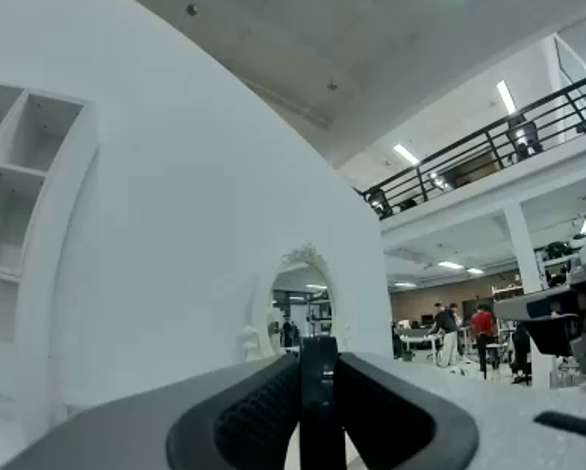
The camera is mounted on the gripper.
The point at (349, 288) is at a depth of 4 ft.
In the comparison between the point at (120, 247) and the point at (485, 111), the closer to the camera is the point at (120, 247).
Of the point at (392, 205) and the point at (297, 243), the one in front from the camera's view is the point at (297, 243).
